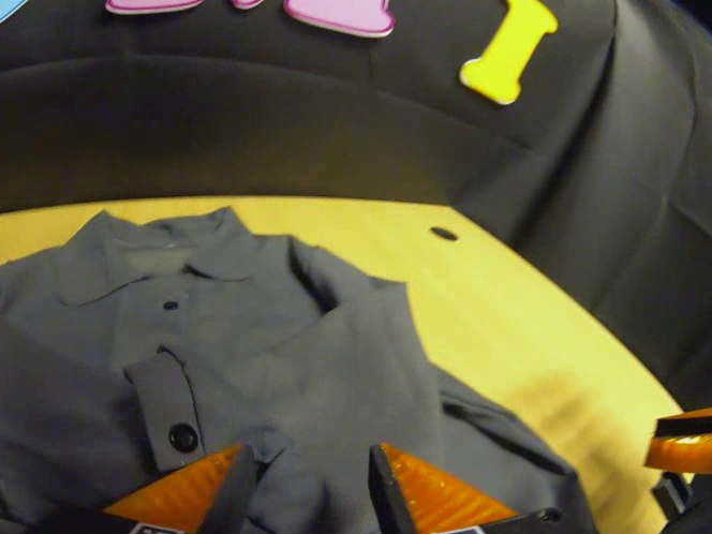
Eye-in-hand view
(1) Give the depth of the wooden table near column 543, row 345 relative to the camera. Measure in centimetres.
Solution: around 37.3 cm
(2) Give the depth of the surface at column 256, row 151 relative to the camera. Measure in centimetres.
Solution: around 45.1 cm
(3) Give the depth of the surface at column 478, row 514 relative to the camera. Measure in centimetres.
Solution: around 6.8 cm
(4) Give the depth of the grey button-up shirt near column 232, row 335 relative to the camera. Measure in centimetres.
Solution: around 25.7 cm
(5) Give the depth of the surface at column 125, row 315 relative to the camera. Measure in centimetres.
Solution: around 22.6 cm
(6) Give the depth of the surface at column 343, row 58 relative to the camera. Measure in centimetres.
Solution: around 37.6 cm
